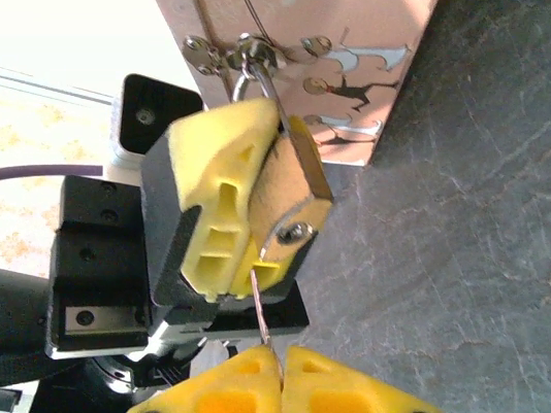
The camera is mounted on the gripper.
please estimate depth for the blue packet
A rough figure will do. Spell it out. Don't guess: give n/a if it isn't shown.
n/a
